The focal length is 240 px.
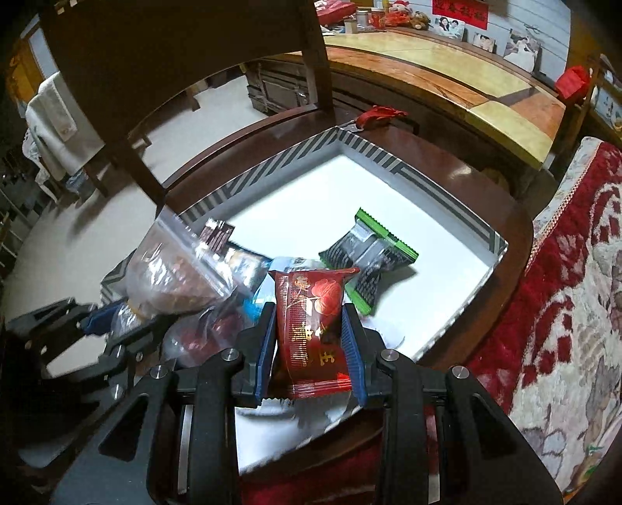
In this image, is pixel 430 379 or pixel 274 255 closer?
pixel 430 379

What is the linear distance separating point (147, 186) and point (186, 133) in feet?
4.586

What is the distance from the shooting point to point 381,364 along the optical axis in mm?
73

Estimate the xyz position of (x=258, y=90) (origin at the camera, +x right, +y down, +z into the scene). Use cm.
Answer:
(-27.5, -90.3, 107.9)

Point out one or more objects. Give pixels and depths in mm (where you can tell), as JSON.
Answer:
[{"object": "green-edged dark packet", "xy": [369, 260], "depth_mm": 165}, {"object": "red floral sofa cover", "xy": [564, 311]}, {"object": "red foil snack packet", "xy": [311, 323], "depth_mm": 104}]

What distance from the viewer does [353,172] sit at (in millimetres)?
255

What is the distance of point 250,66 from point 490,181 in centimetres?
127.4

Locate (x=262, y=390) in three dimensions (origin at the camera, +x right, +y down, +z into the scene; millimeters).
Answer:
(-15, 45, 69)

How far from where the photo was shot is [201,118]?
55.40 inches

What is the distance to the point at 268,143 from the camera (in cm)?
32.6

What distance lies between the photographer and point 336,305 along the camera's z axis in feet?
0.365

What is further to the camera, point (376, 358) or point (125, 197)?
point (125, 197)

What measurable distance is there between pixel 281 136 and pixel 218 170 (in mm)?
107

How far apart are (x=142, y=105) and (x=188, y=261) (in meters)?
0.252

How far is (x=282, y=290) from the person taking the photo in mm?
116

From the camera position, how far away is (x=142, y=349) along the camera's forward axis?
0.345ft

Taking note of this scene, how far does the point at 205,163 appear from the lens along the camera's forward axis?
32.7 centimetres

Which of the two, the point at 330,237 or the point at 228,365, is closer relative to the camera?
the point at 228,365
